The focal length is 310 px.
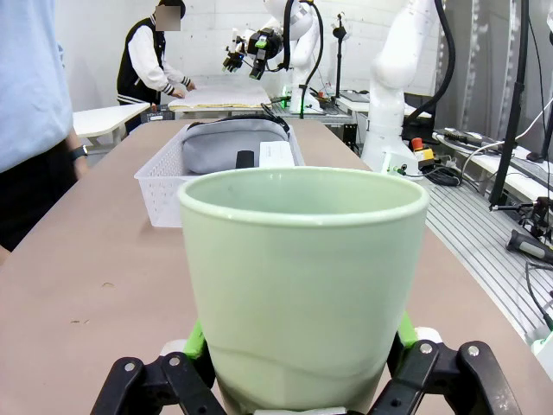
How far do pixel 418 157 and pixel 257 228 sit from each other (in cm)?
103.1

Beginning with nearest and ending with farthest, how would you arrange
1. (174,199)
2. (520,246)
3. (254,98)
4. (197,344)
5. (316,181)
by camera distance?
(197,344)
(316,181)
(174,199)
(520,246)
(254,98)

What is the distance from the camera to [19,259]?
0.306 m

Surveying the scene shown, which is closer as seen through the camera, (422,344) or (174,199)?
(422,344)

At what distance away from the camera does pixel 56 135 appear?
0.498 meters

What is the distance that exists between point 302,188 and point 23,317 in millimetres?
304

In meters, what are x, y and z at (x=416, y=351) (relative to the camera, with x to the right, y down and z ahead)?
(0.049, 0.049, 0.095)

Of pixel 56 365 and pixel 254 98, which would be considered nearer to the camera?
pixel 56 365

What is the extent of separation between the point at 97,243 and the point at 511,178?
102.7cm

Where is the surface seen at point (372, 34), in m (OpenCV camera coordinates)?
(0.968, -1.797, 2.714)

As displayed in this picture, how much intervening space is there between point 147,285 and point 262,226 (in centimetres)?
27.0

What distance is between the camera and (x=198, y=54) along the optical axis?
267.7cm

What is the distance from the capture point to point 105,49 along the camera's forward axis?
206.6cm

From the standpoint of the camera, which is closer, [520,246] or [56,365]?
[56,365]

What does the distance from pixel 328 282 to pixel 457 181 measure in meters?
1.033

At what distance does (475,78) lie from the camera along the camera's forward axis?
8.397 feet

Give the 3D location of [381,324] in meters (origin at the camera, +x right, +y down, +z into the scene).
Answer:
(0.031, 0.033, 0.086)

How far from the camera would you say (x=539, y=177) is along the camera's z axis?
75.2 cm

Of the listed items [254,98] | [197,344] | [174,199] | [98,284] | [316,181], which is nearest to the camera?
[197,344]

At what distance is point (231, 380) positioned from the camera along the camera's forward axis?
0.097 meters

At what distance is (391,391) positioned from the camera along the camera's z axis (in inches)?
3.08

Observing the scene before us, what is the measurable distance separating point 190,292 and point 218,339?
0.214 metres

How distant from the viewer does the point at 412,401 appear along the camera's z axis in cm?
7.3
